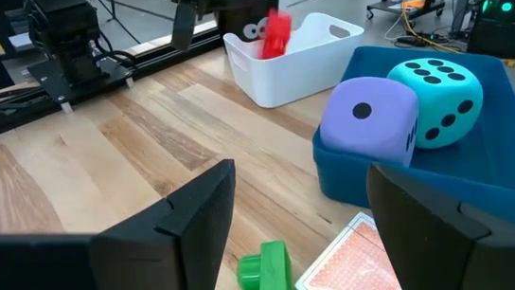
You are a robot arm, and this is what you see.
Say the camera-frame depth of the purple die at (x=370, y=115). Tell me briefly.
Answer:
About 27.9 centimetres.
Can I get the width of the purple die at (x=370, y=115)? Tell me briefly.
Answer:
8.6 centimetres, roughly.
